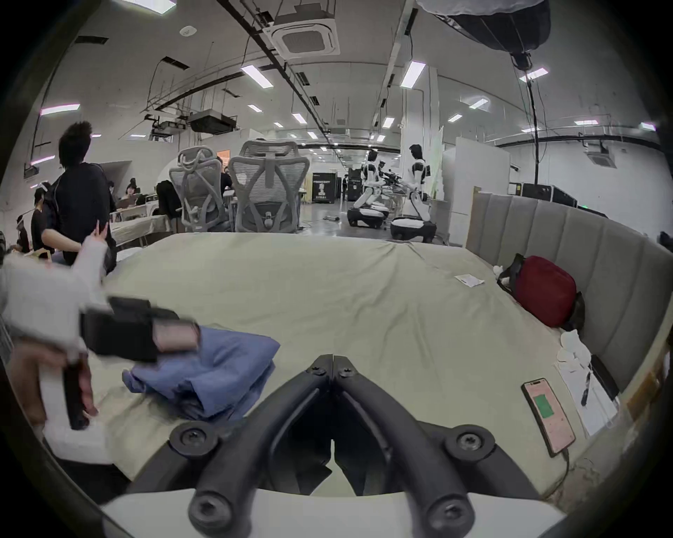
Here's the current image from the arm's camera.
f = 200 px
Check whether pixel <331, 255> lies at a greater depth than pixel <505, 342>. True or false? True
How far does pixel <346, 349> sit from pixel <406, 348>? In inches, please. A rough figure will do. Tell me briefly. Between pixel <406, 348> and pixel <346, 349>, the distance is 4 inches.
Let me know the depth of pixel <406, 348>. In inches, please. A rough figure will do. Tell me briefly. From the lens, pixel <406, 348> is about 13 inches away.
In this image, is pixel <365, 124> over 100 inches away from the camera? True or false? True
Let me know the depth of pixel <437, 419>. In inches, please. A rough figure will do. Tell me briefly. The depth of pixel <437, 419> is 8 inches.
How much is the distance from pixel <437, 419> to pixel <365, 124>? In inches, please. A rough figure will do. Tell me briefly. The distance from pixel <437, 419> to pixel <365, 124> is 331 inches.
